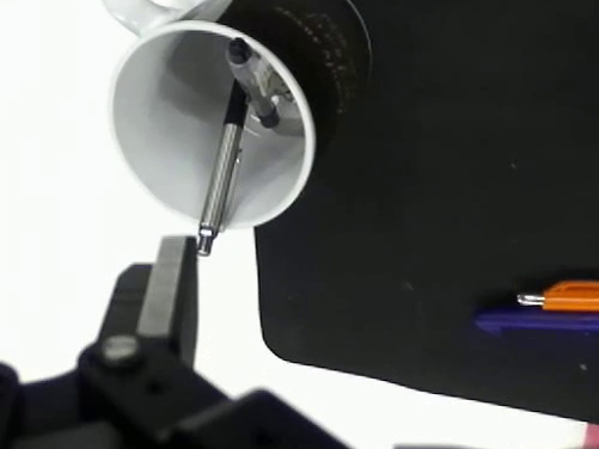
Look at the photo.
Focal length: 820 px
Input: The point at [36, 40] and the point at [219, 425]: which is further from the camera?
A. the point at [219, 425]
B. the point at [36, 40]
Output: B
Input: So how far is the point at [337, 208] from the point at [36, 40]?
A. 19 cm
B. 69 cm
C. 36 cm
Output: A
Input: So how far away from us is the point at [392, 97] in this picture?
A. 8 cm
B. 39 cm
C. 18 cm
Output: B
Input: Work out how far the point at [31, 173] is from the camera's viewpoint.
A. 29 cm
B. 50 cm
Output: B
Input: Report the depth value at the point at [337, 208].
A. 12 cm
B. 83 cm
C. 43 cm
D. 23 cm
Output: C
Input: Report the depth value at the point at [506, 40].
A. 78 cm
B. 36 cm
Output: B
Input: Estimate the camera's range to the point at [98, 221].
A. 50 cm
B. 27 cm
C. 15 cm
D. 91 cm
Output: A
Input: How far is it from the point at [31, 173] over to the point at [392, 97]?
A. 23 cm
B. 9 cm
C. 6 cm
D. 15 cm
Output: A
